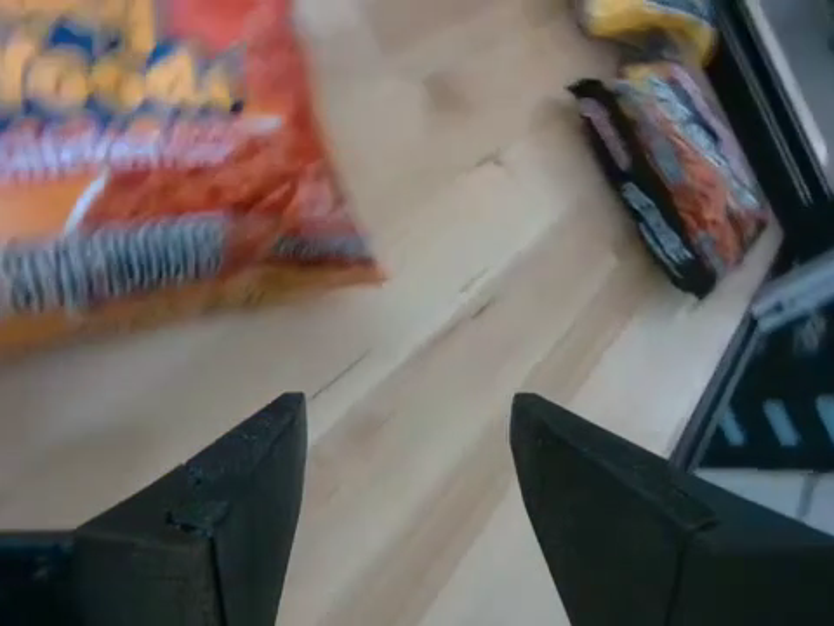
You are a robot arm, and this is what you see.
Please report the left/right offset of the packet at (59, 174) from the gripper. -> 0.075m left
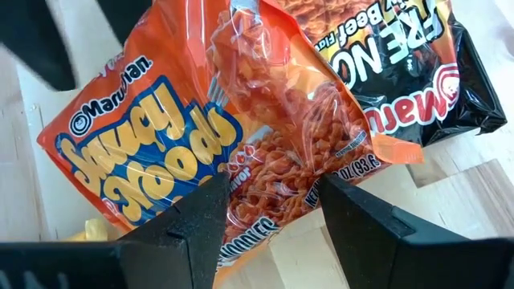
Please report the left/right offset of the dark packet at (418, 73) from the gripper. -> 0.052m right
